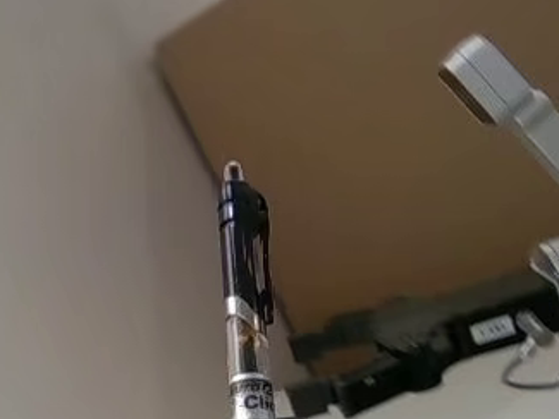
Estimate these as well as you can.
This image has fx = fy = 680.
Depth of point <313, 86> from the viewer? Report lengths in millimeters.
about 829 mm
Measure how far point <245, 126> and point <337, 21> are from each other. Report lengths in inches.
about 7 in
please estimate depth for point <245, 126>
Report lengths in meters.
about 0.88 m
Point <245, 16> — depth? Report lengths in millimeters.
about 835 mm
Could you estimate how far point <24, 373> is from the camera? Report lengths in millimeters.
about 615 mm
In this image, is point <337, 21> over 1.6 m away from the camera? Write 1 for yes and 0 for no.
0
